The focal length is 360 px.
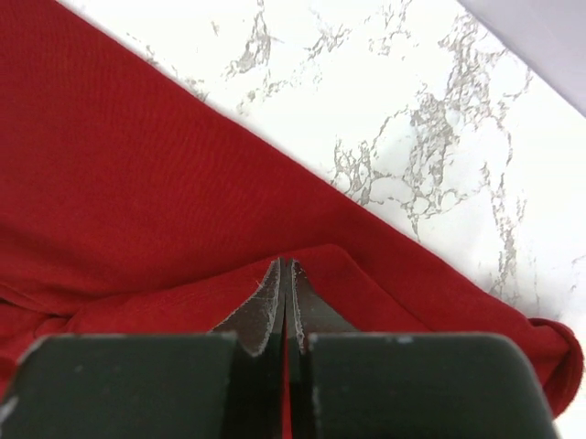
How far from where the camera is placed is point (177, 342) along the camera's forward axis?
0.03 m

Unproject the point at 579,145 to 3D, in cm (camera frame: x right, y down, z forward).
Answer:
(16.2, -4.2, 19.9)

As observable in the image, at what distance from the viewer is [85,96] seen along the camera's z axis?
15.7 centimetres

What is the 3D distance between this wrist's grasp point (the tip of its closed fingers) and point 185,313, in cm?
5.3

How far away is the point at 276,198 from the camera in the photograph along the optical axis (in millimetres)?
172

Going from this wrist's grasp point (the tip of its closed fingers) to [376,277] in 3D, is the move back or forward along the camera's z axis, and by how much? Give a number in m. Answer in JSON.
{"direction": "forward", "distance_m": 0.033}

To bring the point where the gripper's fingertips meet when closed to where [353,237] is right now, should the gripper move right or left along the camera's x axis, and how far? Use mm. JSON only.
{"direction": "right", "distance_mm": 33}

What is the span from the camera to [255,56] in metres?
0.17

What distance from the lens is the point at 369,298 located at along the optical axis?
178 mm

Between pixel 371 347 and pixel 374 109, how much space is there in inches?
6.57

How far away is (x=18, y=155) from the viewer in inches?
6.08

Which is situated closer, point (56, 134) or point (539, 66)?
point (56, 134)

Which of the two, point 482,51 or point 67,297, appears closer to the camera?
point 67,297

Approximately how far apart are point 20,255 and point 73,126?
6.1cm

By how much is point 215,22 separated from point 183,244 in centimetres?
10.6

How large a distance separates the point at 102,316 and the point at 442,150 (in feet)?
0.61

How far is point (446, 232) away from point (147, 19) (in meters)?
0.18

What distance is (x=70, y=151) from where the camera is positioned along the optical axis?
0.16 meters

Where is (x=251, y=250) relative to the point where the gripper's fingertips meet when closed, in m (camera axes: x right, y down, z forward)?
(-0.017, -0.006, 0.024)

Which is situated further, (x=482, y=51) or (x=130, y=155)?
(x=482, y=51)

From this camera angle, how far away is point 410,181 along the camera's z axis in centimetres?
18.8

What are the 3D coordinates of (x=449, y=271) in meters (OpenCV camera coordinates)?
(0.082, 0.026, 0.185)

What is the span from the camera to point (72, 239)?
0.521 feet

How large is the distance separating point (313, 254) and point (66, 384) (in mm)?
145

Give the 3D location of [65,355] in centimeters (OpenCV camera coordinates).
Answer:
(-2.1, 1.3, 3.3)
